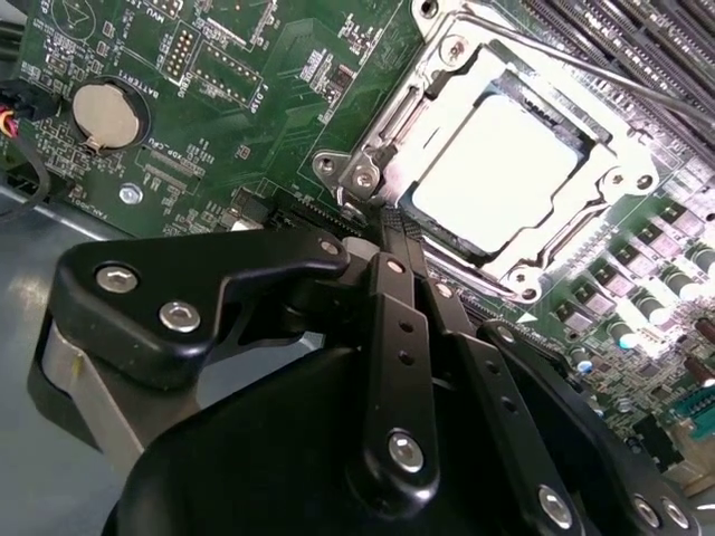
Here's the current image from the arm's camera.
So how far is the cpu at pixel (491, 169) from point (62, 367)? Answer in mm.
Roughly 123 mm in a straight line.
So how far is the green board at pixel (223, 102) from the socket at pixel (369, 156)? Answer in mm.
Roughly 49 mm in a straight line.
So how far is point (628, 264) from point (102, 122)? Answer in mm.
Roughly 186 mm in a straight line.
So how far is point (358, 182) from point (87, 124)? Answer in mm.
Roughly 87 mm in a straight line.
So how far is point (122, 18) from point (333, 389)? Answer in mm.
Roughly 124 mm in a straight line.
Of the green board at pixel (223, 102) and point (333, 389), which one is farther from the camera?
Looks like the green board at pixel (223, 102).
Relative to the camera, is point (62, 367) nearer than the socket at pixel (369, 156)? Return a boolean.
true
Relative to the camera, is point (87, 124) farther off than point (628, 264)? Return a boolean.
false
